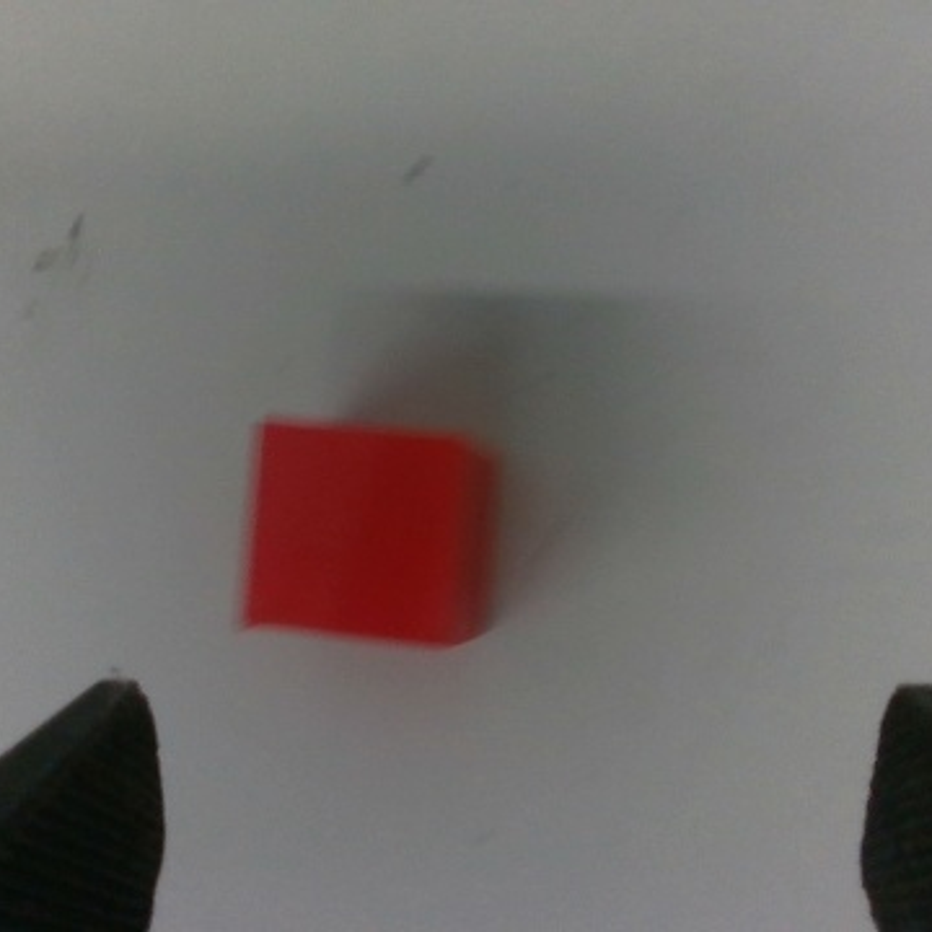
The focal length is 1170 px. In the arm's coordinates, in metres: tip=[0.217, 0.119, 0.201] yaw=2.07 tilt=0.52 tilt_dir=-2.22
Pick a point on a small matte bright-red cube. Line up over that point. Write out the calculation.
Small matte bright-red cube: pixel (374, 493)
Spot straight below the gripper: (642, 666)
Error right in the picture ≈ -0.052 m
Error up in the picture ≈ 0.040 m
Picture right, in the arm's axes = (cos(yaw), sin(yaw)) = (cos(2.07), sin(2.07)) = (-0.479, 0.878)
Picture up, in the arm's axes = (-sin(yaw), cos(yaw)) = (-0.878, -0.479)
Move = error right × picture right + error up × picture up = -0.052 × (-0.479, 0.878) + 0.040 × (-0.878, -0.479) = (-0.010, -0.065) m
New position = tip + move = (0.217, 0.119) + (-0.010, -0.065) = (0.207, 0.054) m
Distance to move = √((-0.010)² + (-0.065)²) = 0.066 m
Lined up before the move (within 0.02 m)? 0.066 ≥ 0.02, so no
